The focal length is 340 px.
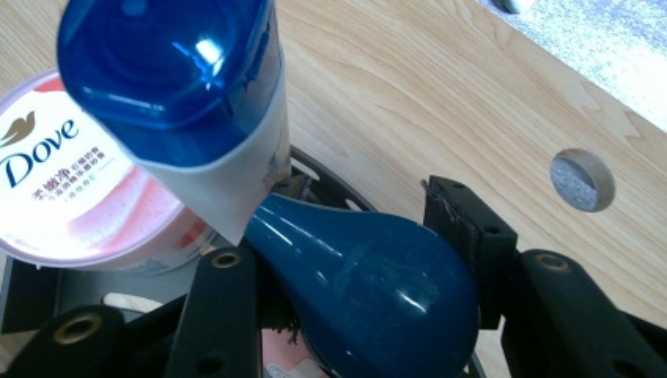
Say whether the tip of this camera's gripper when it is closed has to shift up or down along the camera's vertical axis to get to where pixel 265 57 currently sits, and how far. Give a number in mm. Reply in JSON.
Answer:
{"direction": "up", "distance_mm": 33}

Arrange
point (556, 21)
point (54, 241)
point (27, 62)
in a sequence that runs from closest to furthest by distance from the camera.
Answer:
point (54, 241) → point (27, 62) → point (556, 21)

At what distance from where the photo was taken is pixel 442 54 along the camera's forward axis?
27.3 centimetres

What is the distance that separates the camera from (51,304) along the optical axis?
182mm

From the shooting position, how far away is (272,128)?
3.25 inches

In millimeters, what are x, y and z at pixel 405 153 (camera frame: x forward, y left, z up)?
(242, -52, 26)

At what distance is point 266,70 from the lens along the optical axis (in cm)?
6.6

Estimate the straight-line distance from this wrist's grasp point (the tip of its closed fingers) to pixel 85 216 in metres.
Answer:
0.112

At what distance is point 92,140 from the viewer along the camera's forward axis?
14.8 cm

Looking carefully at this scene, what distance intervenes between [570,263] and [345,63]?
0.736 feet

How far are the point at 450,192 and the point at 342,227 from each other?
35 millimetres

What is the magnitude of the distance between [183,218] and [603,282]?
26.3cm

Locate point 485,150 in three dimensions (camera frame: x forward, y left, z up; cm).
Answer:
(24.9, -11.2, 2.9)

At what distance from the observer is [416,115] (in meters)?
0.253

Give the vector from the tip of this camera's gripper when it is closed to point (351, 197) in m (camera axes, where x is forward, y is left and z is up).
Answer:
(0.081, -0.002, 0.004)

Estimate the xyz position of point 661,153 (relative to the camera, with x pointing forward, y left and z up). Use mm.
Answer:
(264, -256, 28)

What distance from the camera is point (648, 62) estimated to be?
1122mm

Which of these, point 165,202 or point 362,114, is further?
point 362,114

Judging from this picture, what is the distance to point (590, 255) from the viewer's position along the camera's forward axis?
23.2 centimetres

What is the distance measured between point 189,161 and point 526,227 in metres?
0.234

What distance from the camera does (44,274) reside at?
0.587 ft

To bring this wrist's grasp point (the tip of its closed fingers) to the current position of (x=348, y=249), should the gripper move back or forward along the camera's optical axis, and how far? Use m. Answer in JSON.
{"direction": "back", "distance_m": 0.034}

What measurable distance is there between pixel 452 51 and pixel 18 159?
0.283 metres

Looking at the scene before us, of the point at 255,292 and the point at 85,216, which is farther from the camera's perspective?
the point at 85,216

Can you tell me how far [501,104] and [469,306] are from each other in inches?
9.20

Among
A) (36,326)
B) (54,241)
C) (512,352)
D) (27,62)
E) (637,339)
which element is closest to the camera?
(637,339)
